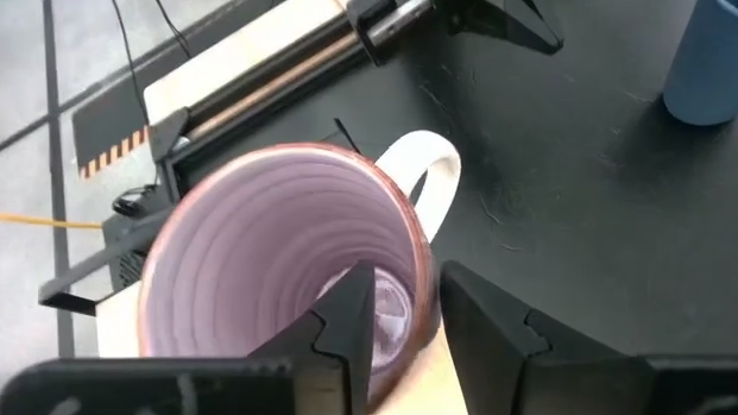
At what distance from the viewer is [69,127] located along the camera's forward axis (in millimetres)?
2163

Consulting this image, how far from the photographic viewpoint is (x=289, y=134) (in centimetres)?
46.5

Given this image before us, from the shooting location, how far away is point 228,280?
0.449 ft

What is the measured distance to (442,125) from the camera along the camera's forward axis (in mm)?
405

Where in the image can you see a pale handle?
[424, 174]

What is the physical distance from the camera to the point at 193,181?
0.483m

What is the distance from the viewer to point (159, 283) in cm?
11.5

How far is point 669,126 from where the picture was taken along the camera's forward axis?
335mm

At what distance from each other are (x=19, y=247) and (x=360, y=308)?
2.487m

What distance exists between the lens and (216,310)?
0.131 metres

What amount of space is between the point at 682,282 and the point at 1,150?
3132mm

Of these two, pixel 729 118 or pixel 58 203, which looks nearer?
pixel 729 118

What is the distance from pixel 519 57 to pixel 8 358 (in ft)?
7.271

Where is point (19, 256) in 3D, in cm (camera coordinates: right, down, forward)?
(-168.6, 23.5, 185.4)

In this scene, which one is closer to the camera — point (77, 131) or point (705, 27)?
point (705, 27)

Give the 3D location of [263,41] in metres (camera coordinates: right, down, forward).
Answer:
(-0.149, -0.234, 0.542)

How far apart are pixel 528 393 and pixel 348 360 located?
28mm

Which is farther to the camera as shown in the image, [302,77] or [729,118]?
[302,77]
